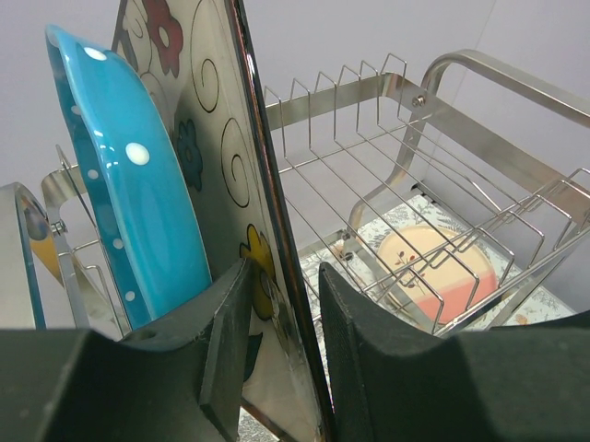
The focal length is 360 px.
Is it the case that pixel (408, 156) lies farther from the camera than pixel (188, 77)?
yes
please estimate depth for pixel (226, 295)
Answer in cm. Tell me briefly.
The distance between the lens and pixel (226, 295) is 10.2 centimeters.
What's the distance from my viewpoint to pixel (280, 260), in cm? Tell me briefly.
The depth of pixel (280, 260) is 10.6 centimeters.
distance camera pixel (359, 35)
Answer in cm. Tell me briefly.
In camera coordinates, pixel (359, 35) has a depth of 46.0 centimeters.
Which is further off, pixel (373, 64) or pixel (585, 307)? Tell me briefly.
Comparing pixel (373, 64) with pixel (585, 307), the object at greater depth is pixel (585, 307).
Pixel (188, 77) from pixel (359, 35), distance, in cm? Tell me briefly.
Pixel (188, 77) and pixel (359, 35) are 39.5 centimeters apart.
